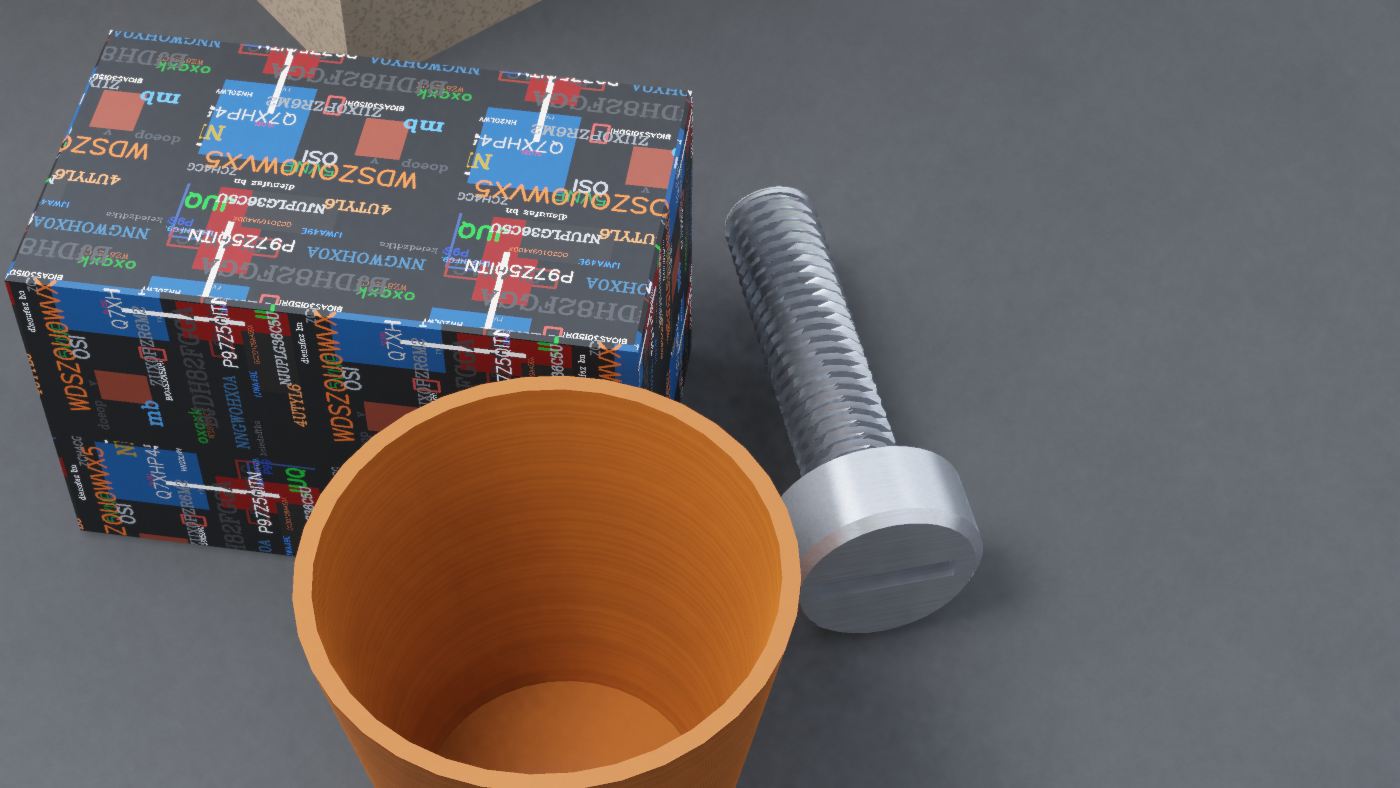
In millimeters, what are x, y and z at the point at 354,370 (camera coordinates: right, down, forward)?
(-61, -4, 455)

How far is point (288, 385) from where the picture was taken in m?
0.461

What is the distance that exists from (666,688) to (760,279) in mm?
93

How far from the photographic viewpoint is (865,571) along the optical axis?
0.474 metres

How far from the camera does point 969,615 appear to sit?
0.496 metres

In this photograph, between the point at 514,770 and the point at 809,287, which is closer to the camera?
the point at 514,770

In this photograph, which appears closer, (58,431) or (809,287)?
(58,431)

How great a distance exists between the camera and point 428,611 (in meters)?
0.453

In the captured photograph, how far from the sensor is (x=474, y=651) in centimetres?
46.8

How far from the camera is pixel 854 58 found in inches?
23.41

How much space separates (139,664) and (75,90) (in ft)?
0.526

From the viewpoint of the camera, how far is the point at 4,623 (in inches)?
19.42

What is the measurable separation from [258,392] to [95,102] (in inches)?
2.53

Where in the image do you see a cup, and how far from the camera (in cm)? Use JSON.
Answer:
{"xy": [548, 592], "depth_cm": 46.5}

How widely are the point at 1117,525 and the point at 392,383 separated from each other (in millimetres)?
151

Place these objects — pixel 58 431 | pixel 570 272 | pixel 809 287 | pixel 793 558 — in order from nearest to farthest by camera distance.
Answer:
pixel 793 558 < pixel 570 272 < pixel 58 431 < pixel 809 287

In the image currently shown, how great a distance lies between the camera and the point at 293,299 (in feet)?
1.462

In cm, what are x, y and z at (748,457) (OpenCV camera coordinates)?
(0.8, 1.1, 42.4)
